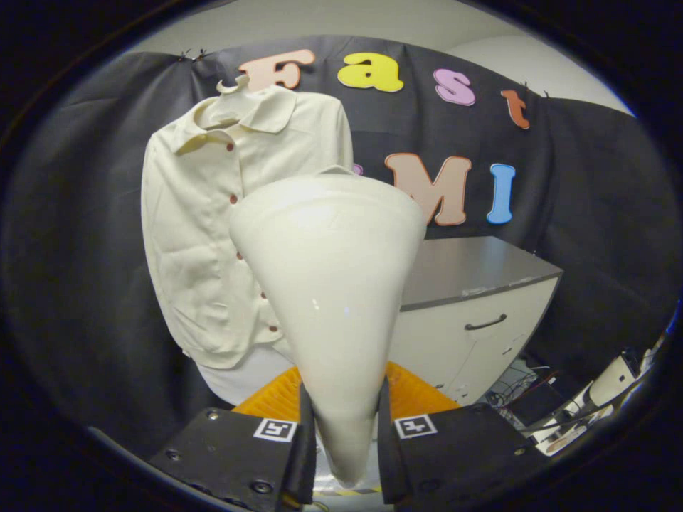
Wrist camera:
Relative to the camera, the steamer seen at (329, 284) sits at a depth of 97 millimeters.
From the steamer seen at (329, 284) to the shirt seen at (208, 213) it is 310 millimeters.
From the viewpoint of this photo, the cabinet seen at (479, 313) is 360 millimeters away.
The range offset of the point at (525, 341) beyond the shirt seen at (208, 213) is 146 millimeters.
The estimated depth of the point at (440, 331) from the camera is 363 millimeters.
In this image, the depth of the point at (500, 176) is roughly 702 millimeters.
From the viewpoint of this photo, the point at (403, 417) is 70 millimeters away.
